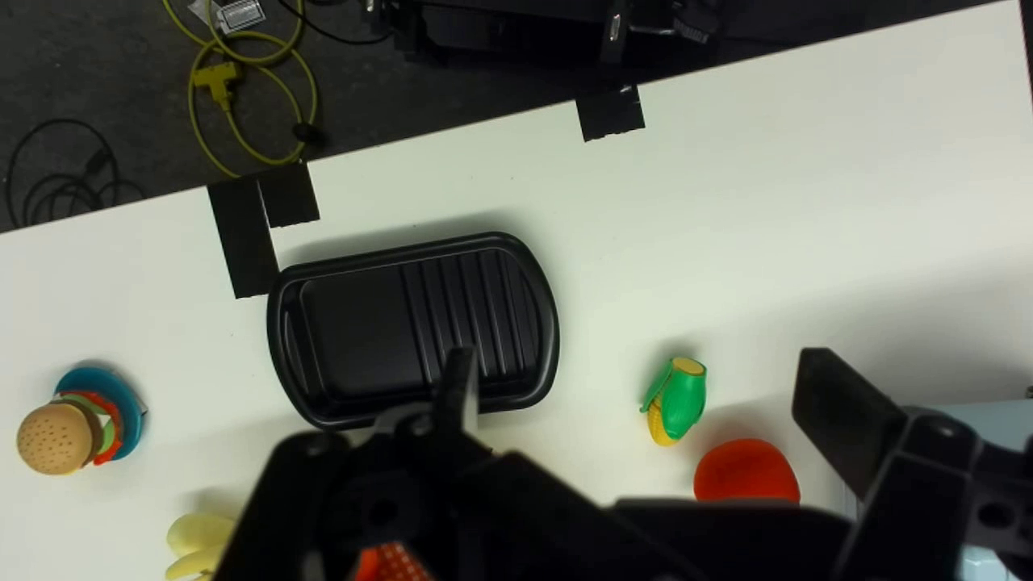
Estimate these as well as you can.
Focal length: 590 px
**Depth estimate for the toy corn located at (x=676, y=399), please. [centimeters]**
Its depth is about 47.1 centimeters.

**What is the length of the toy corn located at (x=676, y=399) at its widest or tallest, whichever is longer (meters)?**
0.072 meters or so.

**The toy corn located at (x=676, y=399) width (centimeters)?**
The toy corn located at (x=676, y=399): about 4.6 centimeters.

